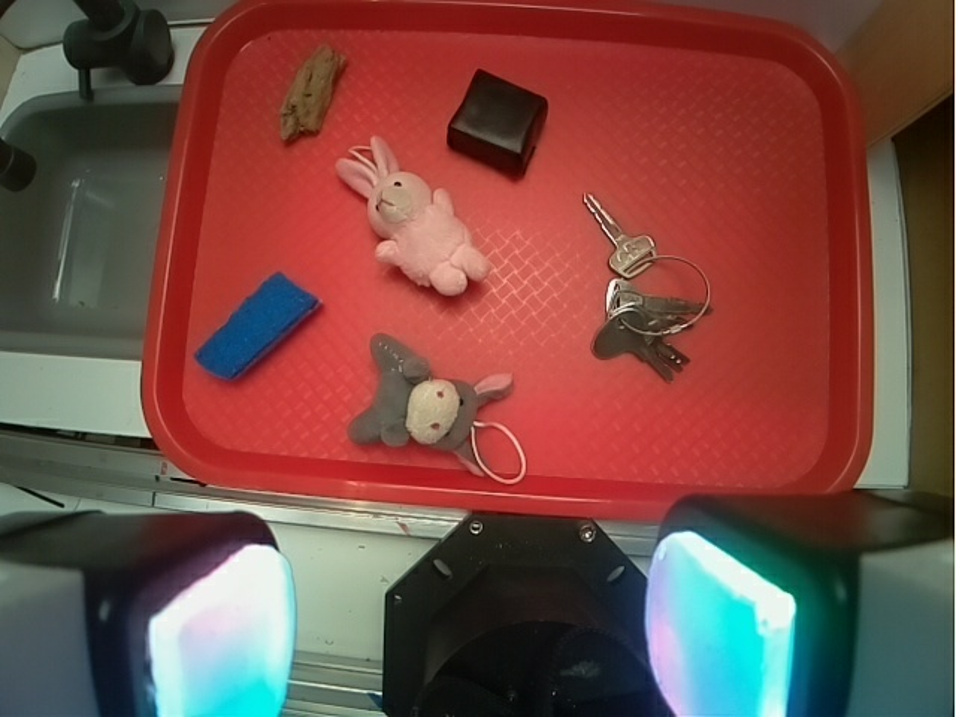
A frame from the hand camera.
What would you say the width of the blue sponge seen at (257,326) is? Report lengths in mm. 31 mm
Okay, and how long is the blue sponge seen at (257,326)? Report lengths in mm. 68 mm
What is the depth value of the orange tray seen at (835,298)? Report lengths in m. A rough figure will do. 0.28 m
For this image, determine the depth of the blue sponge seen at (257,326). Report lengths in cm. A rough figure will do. 27 cm
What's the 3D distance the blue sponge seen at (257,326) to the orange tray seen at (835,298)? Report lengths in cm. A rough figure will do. 33 cm
